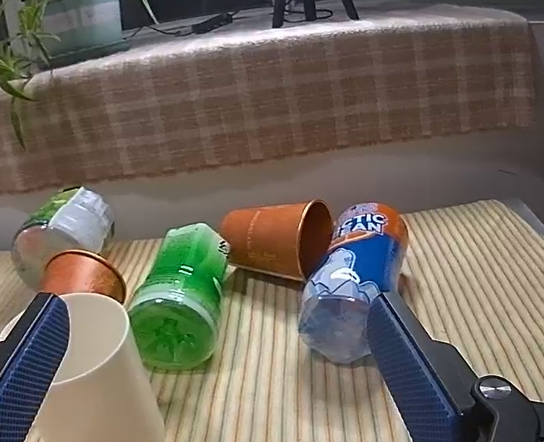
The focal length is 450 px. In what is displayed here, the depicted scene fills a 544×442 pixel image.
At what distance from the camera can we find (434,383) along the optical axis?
0.272 feet

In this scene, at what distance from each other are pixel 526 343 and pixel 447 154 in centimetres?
26.8

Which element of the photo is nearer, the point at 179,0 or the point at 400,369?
the point at 400,369

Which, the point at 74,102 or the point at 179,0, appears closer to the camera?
the point at 74,102

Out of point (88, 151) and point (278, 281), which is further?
point (88, 151)

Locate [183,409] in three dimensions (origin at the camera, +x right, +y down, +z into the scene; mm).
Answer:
(-54, 123, 271)

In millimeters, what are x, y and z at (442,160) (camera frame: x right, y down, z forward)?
(197, -65, 492)

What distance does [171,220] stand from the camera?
0.513 m

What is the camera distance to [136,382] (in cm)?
20.8

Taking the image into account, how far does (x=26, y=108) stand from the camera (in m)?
0.442

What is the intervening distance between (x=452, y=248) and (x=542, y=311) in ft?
0.383

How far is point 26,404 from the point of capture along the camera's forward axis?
0.271ft

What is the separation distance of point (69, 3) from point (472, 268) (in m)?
0.561

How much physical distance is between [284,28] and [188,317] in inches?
13.43

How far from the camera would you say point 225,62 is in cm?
43.3

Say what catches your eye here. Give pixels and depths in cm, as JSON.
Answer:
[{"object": "cream cup", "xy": [99, 389], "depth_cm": 18.6}, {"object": "green bottle", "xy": [180, 298], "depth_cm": 28.2}, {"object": "blue bottle", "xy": [348, 283], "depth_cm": 27.4}]

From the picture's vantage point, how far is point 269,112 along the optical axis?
0.458 m

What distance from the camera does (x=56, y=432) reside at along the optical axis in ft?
0.623
